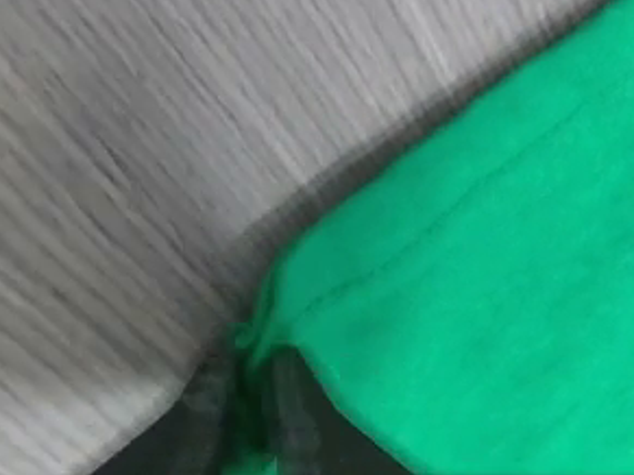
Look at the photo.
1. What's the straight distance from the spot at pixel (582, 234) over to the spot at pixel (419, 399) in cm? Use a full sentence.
Going straight from the spot at pixel (582, 234) to the spot at pixel (419, 399) covers 4.6cm.
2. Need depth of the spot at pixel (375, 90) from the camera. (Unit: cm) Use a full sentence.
The distance between the camera and the spot at pixel (375, 90) comes out to 14.2cm.
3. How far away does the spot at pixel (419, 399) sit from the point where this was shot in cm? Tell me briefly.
The depth at the spot at pixel (419, 399) is 17.3cm.
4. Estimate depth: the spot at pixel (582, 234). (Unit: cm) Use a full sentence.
The spot at pixel (582, 234) has a depth from the camera of 17.0cm.
